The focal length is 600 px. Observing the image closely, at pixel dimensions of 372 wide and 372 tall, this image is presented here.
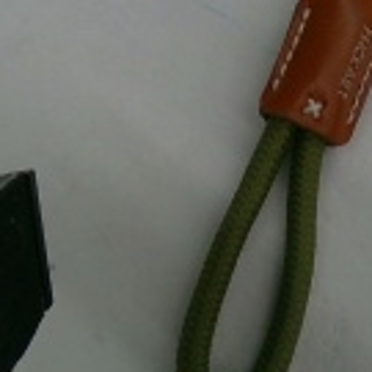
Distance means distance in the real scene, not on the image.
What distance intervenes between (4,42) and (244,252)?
0.268ft

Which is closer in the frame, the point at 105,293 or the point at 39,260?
the point at 39,260

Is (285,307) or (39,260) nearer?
(39,260)

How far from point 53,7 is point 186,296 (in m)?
0.082

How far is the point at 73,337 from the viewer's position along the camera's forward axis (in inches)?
5.68

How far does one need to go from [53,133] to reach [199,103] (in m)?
0.037

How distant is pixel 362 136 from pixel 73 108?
0.072 m

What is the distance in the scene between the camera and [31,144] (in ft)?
0.504

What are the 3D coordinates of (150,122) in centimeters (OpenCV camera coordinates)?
(-0.8, -1.6, 15.1)

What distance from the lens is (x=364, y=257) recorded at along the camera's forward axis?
13.8 cm

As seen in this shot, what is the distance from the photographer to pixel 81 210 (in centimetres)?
14.9

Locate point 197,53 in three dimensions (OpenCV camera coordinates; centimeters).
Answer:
(0.3, -3.4, 15.2)

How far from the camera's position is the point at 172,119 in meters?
0.150

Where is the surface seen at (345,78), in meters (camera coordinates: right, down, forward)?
(0.037, -0.025, 0.133)

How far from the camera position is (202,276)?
0.135 metres

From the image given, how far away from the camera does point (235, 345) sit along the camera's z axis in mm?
139

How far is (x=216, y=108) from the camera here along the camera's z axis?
0.488ft

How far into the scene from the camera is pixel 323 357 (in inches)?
5.33

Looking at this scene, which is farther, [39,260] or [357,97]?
[357,97]

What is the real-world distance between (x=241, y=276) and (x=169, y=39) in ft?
0.205

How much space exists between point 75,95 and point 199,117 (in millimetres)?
32
